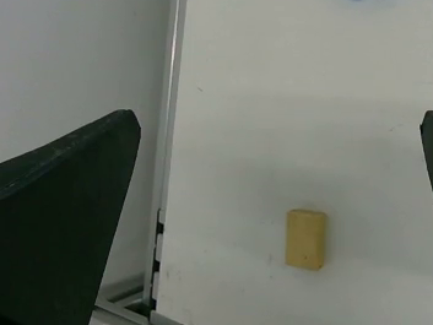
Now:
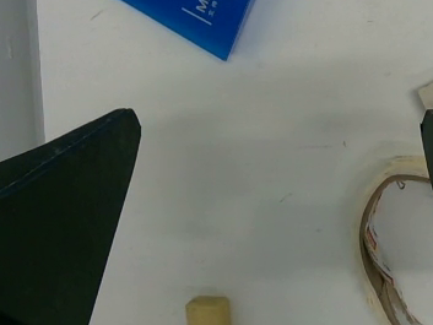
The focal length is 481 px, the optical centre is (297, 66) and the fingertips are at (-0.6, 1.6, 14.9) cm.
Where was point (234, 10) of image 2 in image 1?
out of view
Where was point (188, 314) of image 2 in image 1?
[288, 221]
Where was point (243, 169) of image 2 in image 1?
[359, 97]
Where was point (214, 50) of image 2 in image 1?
out of view
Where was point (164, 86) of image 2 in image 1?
[297, 16]
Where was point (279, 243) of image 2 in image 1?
[383, 168]
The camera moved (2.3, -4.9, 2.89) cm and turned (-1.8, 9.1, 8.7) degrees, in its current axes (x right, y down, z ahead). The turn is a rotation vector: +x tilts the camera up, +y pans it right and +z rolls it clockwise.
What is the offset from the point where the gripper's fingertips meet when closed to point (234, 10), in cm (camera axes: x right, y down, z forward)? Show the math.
Same point in image 1: out of view, so can't triangulate
Depth ≈ 24.3 cm
Right of the camera = (x - centre x) * depth / focal length = (234 - 297) * 24.3 / 481 = -3.2 cm
Down from the camera = (y - centre y) * depth / focal length = (10 - 66) * 24.3 / 481 = -2.8 cm
From the fingertips = (right, down, depth) - fingertips = (-3.2, -2.8, 24.3) - (-0.6, 1.6, 14.9) = (-2.6, -4.4, 9.4) cm
Between the fingers? no
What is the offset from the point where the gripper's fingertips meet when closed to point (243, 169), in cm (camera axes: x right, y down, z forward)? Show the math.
Same point in image 1: (359, 97)
Lens distortion: small
Corrected for the turn = (359, 97) rotated by (1.8, -9.1, -8.7) degrees = (285, 78)
Disparity in y = 78 - 169 = -91 px
Pixels from centre = 78 - 66 = 12 px
Depth = (focal length * move down - pixels from centre * move ahead) / disparity = (481 * (-4.9) - 12 * 2.89) / (-91) = (-2356.9 - 34.68) / (-91) = -2391.58 / (-91) = 26.3 cm
Right of the camera = (x - centre x) * depth / focal length = (243 - 297) * 26.3 / 481 = -3.0 cm
Down from the camera = (y - centre y) * depth / focal length = (169 - 66) * 26.3 / 481 = 5.6 cm
From the fingertips = (right, down, depth) - fingertips = (-3.0, 5.6, 26.3) - (-0.6, 1.6, 14.9) = (-2.4, 4.0, 11.4) cm
Between the fingers? no
